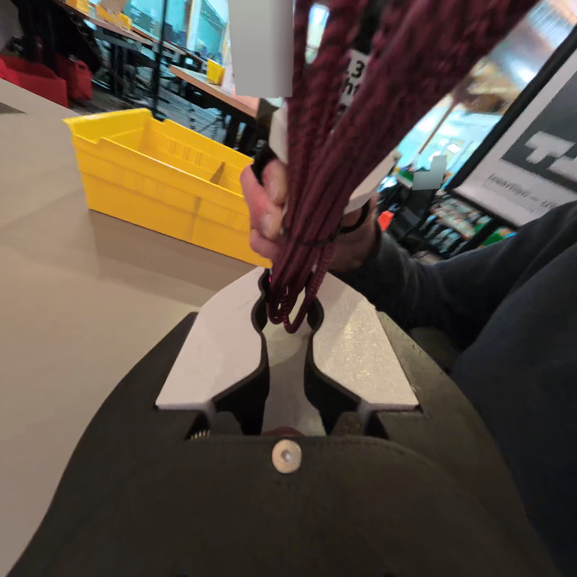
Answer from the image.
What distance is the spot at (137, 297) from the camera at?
26 centimeters
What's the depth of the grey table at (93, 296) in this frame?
24 centimeters
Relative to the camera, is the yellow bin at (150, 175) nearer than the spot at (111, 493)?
no
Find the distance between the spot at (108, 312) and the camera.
23 centimeters
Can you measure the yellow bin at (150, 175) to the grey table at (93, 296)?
16 centimeters
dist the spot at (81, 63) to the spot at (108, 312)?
357 centimeters
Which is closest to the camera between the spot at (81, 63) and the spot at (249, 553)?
the spot at (249, 553)
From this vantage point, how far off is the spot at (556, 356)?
20 centimeters
